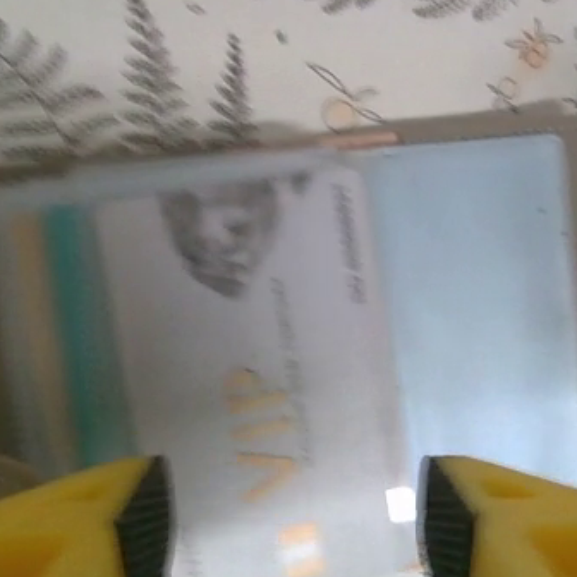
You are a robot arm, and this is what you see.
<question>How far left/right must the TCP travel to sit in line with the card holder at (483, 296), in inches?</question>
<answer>About 1.8 in to the right.</answer>
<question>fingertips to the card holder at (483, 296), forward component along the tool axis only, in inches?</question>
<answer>Still 2.8 in.</answer>
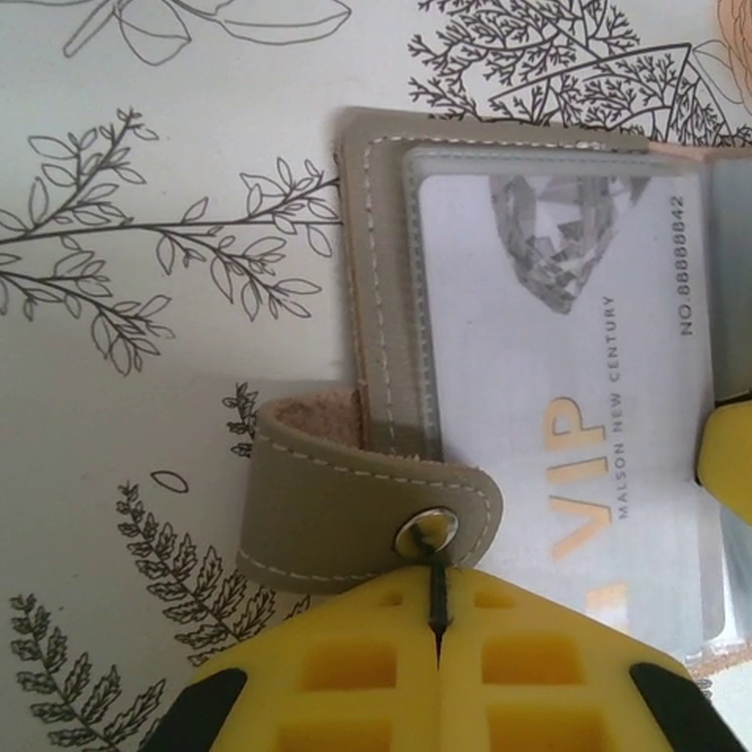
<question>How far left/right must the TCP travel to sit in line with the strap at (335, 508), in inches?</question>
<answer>About 0.5 in to the left.</answer>
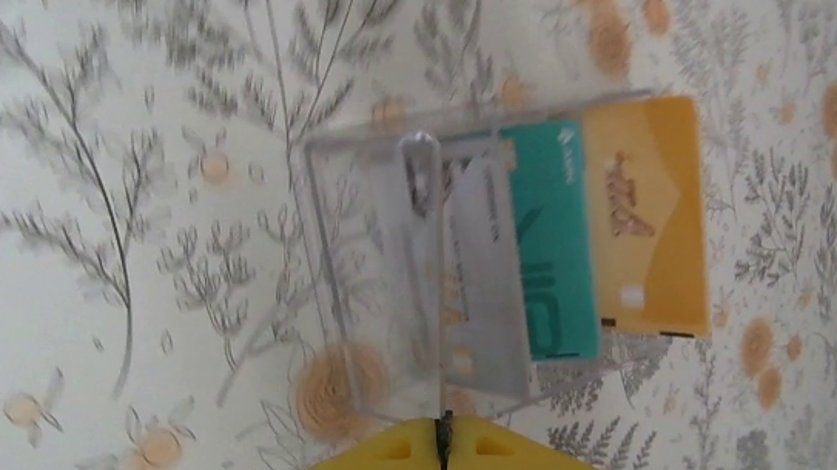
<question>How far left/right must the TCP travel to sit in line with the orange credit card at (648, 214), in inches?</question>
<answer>About 3.1 in to the right.</answer>
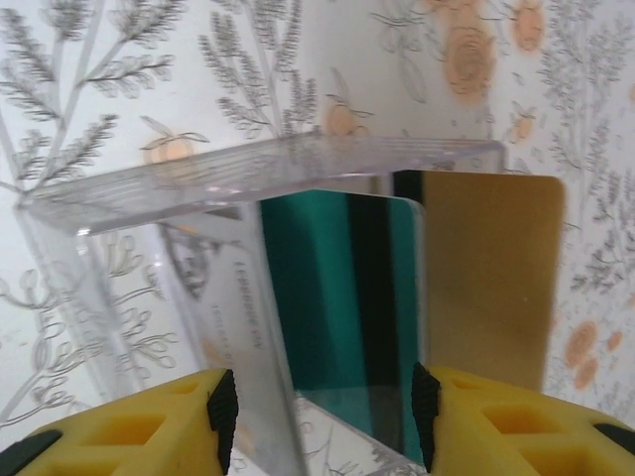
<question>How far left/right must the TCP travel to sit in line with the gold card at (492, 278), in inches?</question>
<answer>About 1.9 in to the right.</answer>
